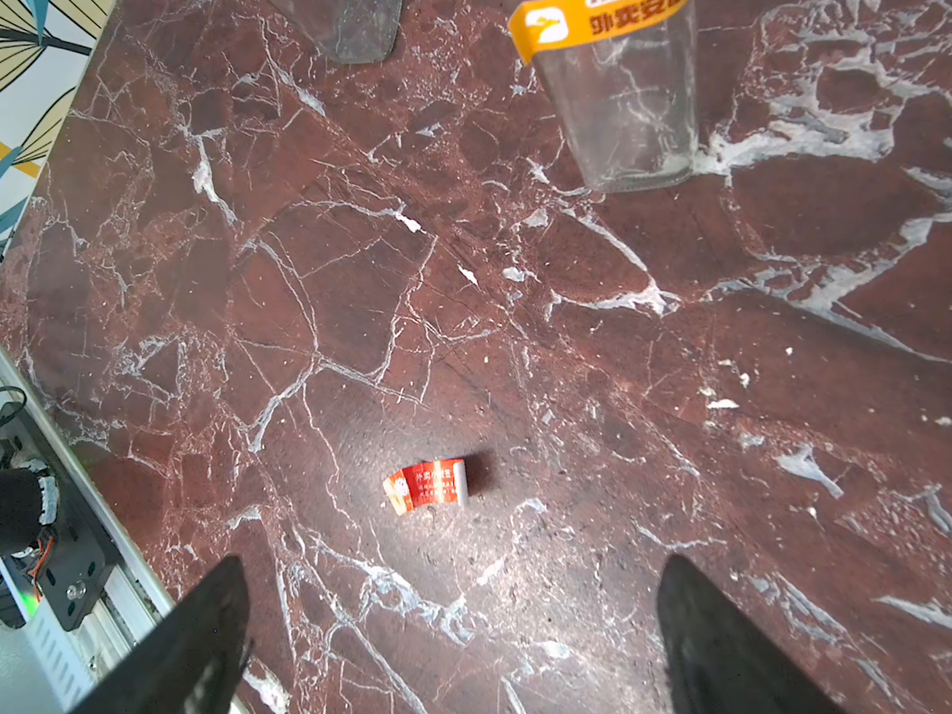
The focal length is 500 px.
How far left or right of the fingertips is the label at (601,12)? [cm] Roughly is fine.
The TCP must translate sideways to align with the label at (601,12), by 4 centimeters right.

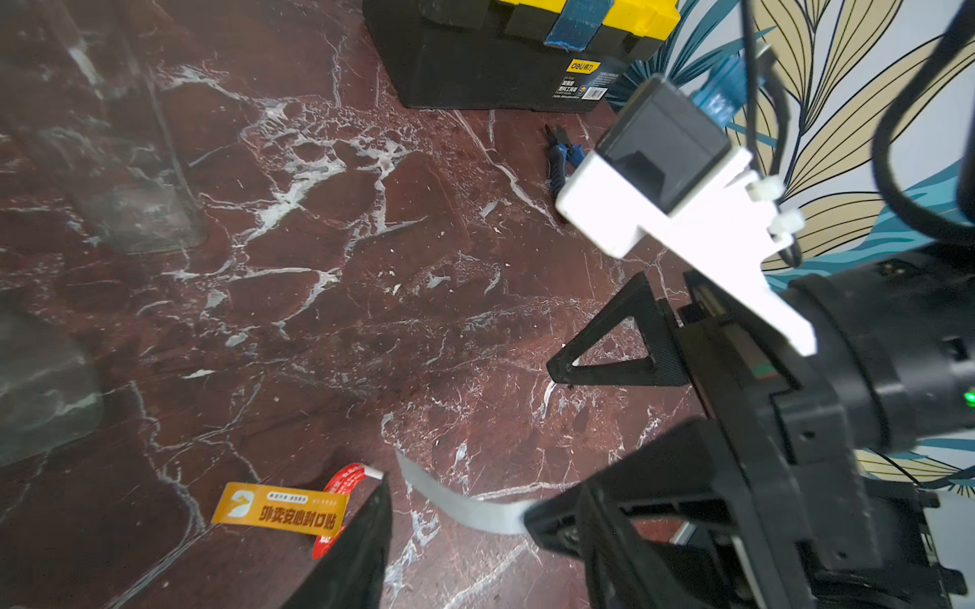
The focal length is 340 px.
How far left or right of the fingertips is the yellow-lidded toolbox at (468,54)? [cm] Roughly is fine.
The TCP must translate sideways to align with the yellow-lidded toolbox at (468,54), by 2 centimeters left.

